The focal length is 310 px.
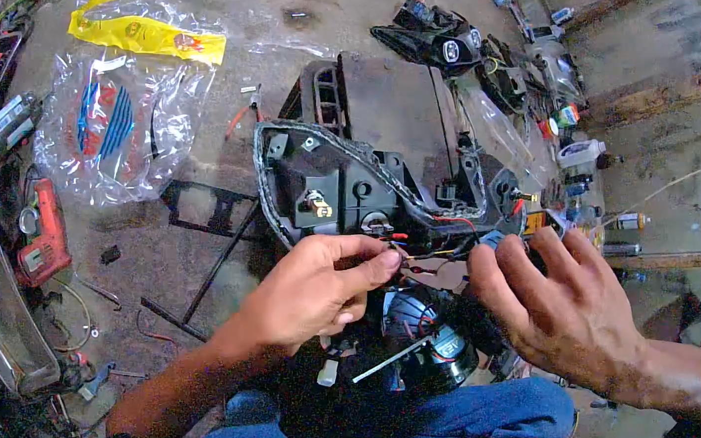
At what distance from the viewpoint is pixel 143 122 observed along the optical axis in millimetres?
469

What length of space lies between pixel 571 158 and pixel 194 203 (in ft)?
4.275

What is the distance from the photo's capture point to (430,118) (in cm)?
42.6

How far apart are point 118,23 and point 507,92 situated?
113.5cm

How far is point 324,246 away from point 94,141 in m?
0.536

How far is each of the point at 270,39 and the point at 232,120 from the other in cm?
24.9

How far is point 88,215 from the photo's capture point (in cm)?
42.1

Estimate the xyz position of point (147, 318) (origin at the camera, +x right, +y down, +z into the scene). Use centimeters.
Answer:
(-38.7, 20.0, 47.0)

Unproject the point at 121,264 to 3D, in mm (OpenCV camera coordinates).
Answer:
(-437, 96, 461)

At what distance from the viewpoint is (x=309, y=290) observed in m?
0.196

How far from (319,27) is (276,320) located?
2.561 feet

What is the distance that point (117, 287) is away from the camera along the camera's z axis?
0.451 meters

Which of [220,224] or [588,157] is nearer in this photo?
[220,224]

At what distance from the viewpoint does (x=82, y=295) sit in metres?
0.407

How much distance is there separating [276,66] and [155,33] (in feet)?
0.999

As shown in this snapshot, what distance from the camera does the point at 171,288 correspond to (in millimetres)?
501

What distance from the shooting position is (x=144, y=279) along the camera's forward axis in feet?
1.577

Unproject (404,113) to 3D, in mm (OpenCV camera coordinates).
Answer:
(78, -148, 409)

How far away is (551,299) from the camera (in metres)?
0.143
